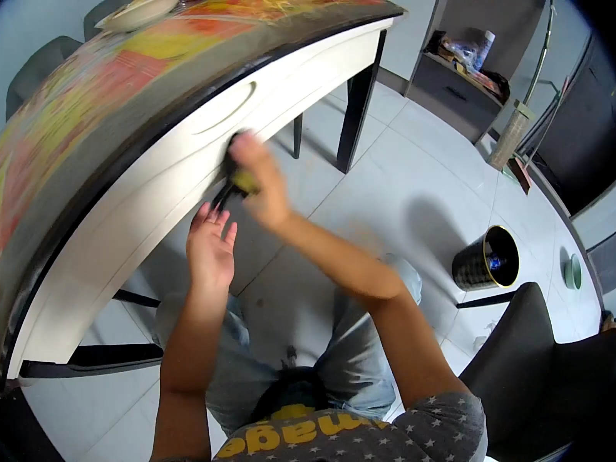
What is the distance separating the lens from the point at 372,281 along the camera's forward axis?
1.075ft

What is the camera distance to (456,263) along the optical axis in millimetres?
898

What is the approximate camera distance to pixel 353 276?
1.092 ft

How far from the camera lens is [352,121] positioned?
0.786m

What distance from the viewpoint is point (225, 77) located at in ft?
0.554

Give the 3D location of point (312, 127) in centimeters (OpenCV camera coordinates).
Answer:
(3.4, -57.4, 122.1)

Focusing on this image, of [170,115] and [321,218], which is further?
[321,218]

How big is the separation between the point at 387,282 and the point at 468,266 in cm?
76.3

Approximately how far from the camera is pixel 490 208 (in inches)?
42.45

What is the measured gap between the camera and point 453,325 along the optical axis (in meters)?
0.833

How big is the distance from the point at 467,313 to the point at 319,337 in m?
0.676

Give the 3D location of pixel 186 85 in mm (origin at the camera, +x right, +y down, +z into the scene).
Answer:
(-100, -123, 152)

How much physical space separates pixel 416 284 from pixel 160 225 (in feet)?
1.470

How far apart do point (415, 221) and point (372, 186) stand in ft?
0.836

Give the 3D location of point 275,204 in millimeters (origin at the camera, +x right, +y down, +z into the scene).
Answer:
(-47, -39, 340)

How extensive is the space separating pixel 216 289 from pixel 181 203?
4.92 inches

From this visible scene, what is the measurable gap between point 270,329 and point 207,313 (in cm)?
57.8

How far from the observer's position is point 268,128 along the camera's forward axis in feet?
1.110

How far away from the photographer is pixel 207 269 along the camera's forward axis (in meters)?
0.284
